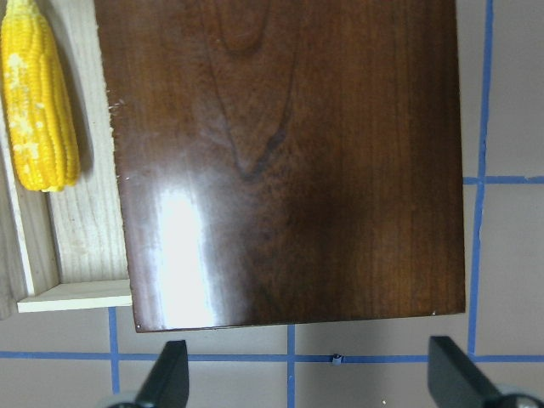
Measured at the fingertips, my distance to the corn is 301 mm.
